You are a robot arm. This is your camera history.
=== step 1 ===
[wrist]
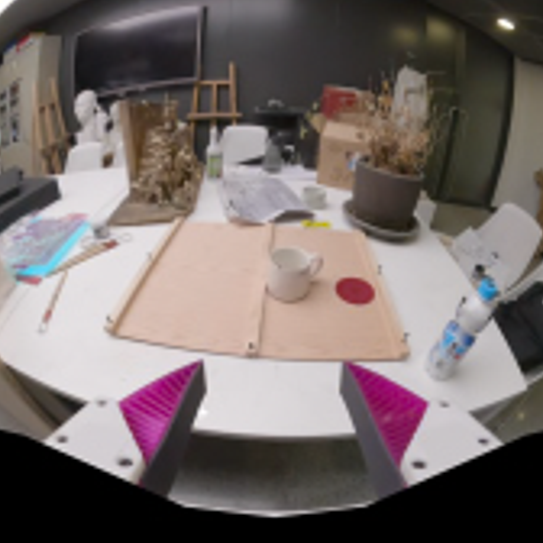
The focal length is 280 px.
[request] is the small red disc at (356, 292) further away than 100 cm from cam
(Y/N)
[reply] N
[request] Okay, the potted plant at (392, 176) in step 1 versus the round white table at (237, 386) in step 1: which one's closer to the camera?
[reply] the round white table
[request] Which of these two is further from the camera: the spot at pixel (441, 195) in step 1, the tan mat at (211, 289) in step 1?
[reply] the spot at pixel (441, 195) in step 1
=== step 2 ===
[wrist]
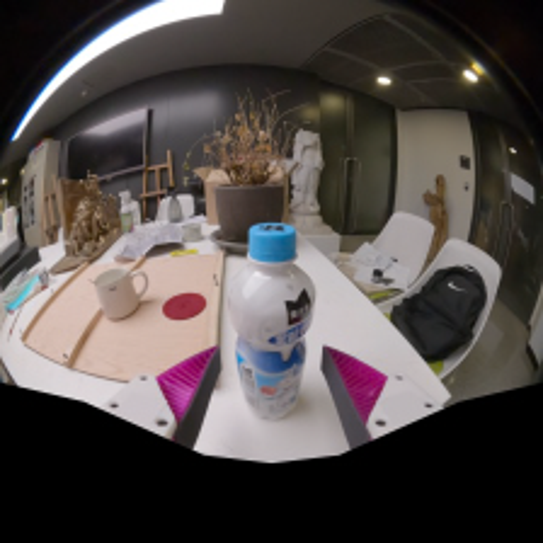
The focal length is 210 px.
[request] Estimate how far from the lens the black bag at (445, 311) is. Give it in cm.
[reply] 54.8 cm
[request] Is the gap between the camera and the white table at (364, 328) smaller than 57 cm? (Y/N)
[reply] Y
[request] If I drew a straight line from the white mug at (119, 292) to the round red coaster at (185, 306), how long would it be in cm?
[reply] 13.7 cm
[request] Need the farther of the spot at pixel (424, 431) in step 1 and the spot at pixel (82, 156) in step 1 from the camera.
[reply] the spot at pixel (82, 156) in step 1
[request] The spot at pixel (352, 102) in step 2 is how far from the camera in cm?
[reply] 242.2 cm
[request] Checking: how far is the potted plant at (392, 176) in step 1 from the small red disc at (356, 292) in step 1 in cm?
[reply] 35.8 cm
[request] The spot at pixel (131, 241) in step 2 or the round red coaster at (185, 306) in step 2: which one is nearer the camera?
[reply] the round red coaster at (185, 306) in step 2
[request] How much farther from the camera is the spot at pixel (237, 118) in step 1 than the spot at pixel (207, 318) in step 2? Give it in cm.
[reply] 208.0 cm
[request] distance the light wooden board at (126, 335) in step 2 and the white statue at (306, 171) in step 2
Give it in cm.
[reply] 229.9 cm
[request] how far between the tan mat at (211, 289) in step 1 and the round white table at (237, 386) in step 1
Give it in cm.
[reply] 24.1 cm
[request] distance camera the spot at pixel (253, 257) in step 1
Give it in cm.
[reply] 70.3 cm
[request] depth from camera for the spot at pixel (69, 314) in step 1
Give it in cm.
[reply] 49.8 cm
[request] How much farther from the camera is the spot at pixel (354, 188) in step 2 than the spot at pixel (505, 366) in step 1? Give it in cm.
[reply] 266.4 cm
